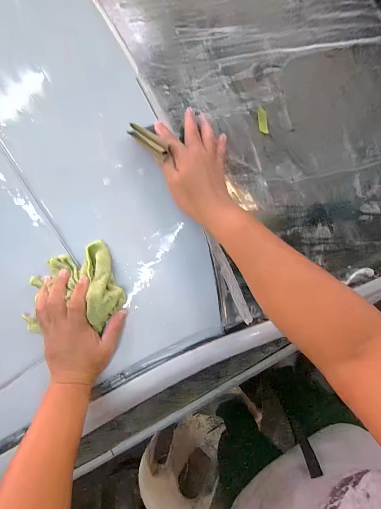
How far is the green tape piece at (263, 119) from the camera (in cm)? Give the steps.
Endpoints: (260, 106), (264, 135)
Actual span: about 5.4 cm
Span in pixels = sqrt((264 - 260)^2 + (135 - 106)^2) = 29 px
Focal length: about 260 px
Depth = focal length * actual span / span in pixels = 260 * 5.4 / 29 = 48.4 cm
